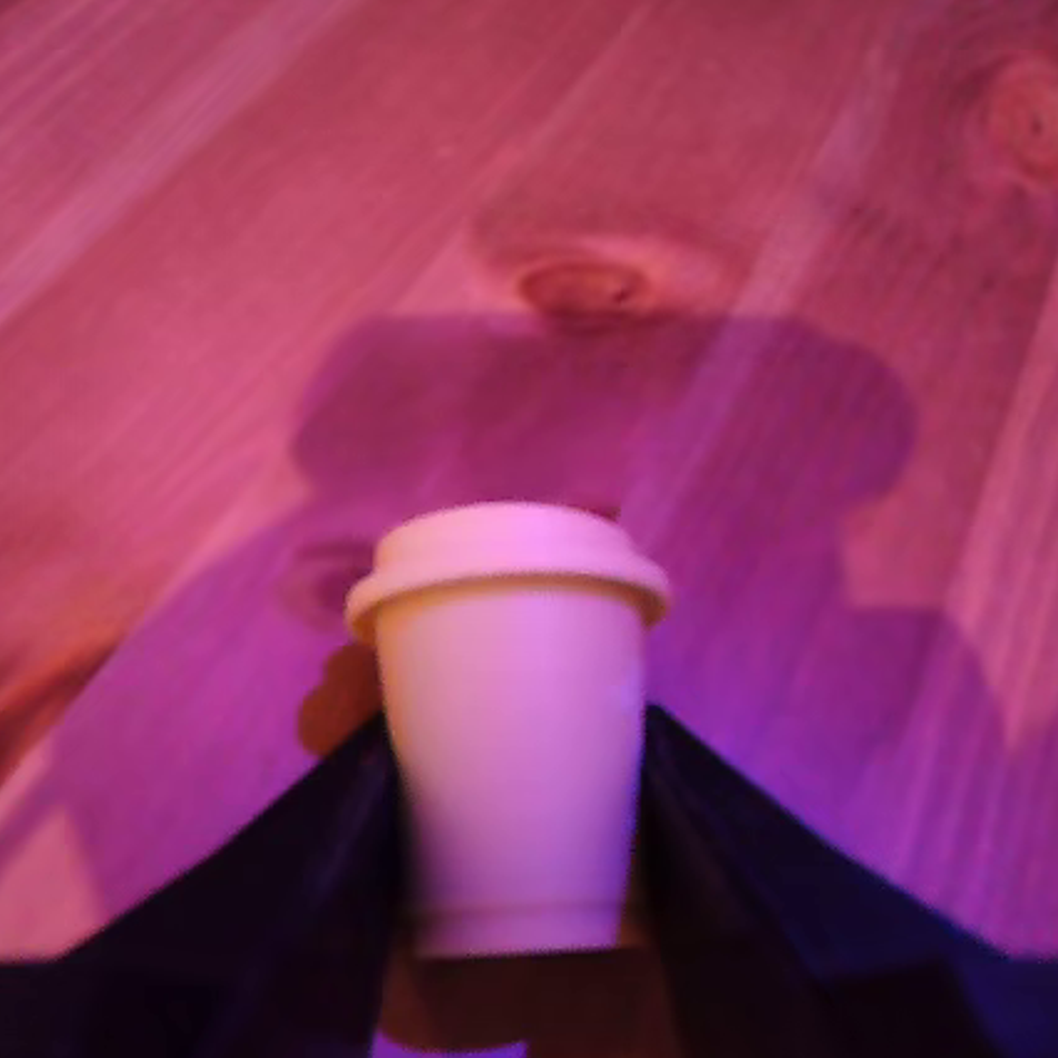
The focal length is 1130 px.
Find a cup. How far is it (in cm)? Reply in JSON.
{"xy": [502, 612], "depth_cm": 11.6}
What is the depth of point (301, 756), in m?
0.138
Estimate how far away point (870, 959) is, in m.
0.078
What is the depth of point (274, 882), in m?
0.092
